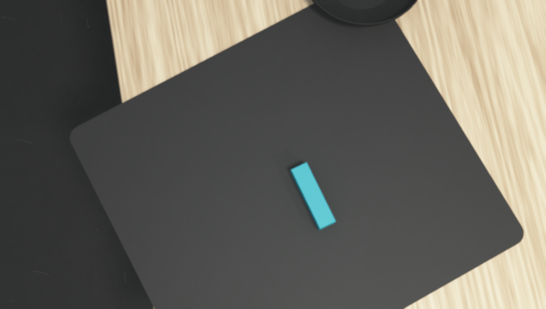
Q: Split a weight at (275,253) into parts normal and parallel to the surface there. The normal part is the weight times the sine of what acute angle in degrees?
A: 90°
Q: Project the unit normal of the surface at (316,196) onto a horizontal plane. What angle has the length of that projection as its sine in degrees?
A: 0°
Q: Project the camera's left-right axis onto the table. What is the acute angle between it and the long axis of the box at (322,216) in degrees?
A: 65°
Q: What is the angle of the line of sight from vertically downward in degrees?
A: 11°
